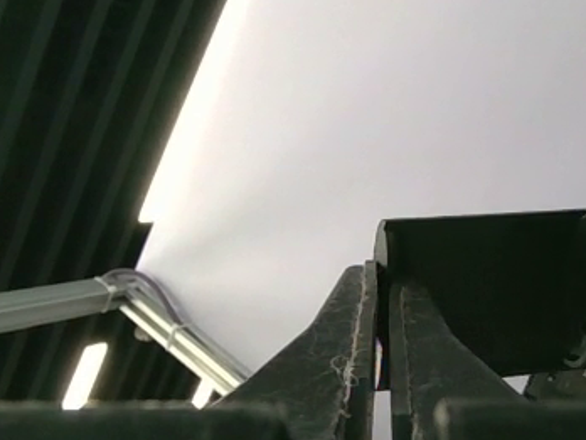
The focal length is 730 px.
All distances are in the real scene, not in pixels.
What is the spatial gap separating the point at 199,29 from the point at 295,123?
5.581ft

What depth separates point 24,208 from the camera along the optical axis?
221.4 cm

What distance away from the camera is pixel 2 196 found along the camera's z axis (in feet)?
7.349

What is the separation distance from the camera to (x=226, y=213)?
0.864 m

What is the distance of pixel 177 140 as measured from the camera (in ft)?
8.247

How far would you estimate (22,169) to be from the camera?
7.267 ft

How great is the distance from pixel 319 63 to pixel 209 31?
67.78 inches

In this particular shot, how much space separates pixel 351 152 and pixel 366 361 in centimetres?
67.6

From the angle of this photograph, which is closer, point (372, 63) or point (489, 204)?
point (489, 204)

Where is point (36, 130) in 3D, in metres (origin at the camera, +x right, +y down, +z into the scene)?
(-0.714, -0.254, 2.178)

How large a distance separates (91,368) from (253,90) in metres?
2.265

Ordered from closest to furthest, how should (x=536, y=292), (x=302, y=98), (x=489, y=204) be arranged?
(x=536, y=292)
(x=489, y=204)
(x=302, y=98)

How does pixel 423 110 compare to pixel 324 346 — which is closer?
pixel 324 346

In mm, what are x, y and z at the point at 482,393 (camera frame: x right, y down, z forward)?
(22, 20, 83)

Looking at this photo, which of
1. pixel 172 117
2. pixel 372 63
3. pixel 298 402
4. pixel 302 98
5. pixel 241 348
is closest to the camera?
pixel 298 402

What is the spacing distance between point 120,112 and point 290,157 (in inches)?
66.03

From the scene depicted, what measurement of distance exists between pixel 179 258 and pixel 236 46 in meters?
0.263

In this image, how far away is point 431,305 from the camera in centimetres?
12.1

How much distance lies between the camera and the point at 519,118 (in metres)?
0.664

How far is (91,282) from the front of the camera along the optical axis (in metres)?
0.911

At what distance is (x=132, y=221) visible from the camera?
2.581 m

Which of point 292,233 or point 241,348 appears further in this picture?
point 241,348

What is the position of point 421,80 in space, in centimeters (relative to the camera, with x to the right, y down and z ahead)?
(13.0, -13.9, 71.3)
